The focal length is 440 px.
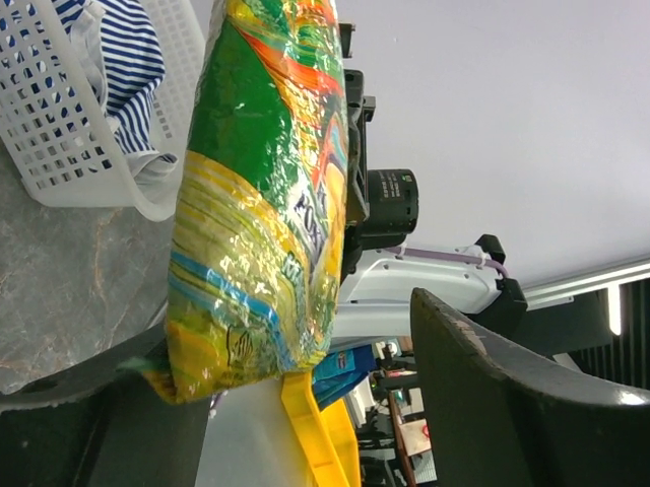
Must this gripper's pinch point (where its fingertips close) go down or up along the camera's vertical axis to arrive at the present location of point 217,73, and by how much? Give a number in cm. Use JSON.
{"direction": "up", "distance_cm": 5.6}

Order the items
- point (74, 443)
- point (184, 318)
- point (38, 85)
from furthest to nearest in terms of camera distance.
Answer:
point (38, 85) → point (184, 318) → point (74, 443)

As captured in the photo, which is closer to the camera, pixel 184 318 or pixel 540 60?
pixel 184 318

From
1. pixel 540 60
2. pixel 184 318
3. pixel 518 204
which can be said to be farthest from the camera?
pixel 518 204

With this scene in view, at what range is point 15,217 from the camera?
13.01 inches

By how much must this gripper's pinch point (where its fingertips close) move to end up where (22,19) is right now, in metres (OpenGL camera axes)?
(-0.188, 0.161, -0.125)

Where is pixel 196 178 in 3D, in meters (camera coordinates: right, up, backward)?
(-0.026, 0.013, -0.089)

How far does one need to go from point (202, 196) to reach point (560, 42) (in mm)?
739

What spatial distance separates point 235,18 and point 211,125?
2.5 centimetres

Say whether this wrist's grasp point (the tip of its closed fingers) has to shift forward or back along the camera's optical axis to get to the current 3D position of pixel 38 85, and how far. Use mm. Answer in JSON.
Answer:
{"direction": "forward", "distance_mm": 145}

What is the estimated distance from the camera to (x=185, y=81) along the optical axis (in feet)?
1.91

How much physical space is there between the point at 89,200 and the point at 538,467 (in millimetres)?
348

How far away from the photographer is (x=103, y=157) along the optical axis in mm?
305

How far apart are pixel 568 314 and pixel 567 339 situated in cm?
7.2

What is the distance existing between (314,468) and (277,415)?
0.18 meters

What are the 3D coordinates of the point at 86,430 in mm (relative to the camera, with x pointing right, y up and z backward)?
(-34, -27, -62)

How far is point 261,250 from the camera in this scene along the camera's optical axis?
90 mm

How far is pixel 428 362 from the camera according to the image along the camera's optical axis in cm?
12.3

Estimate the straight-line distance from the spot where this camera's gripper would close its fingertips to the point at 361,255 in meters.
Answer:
0.25

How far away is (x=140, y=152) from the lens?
415 mm

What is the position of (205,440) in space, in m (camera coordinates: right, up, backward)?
(-0.142, -0.235, -0.517)

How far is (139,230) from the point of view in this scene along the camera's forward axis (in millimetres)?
501

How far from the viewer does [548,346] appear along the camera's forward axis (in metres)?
1.05

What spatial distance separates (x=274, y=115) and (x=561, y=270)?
33.12 inches

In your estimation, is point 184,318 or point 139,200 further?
point 139,200

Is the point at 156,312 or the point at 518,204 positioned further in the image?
the point at 518,204

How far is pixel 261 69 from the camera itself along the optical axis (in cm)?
9.5
